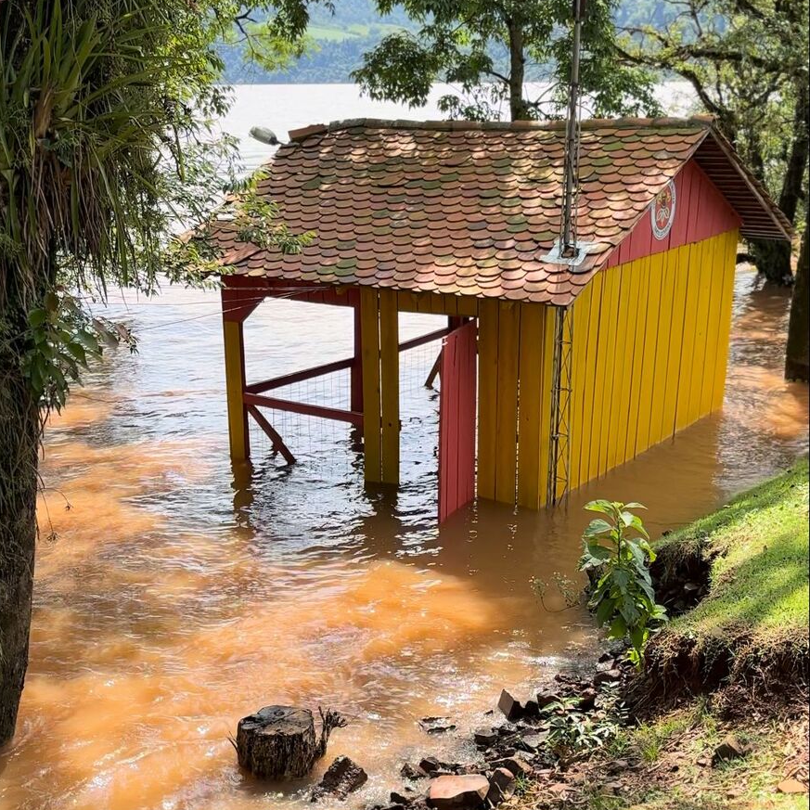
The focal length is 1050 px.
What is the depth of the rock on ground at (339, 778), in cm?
630.5
